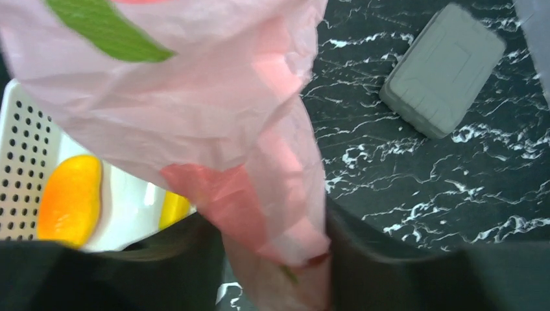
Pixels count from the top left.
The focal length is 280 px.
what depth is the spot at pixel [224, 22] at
approx. 6.6 centimetres

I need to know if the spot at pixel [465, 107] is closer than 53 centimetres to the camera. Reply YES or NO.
YES

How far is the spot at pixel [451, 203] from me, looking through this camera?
approx. 43.0 centimetres

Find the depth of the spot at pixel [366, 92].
approx. 44.6 centimetres

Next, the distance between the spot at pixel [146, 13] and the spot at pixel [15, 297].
approx. 5.6 centimetres

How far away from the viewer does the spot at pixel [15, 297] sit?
approx. 3.1 centimetres

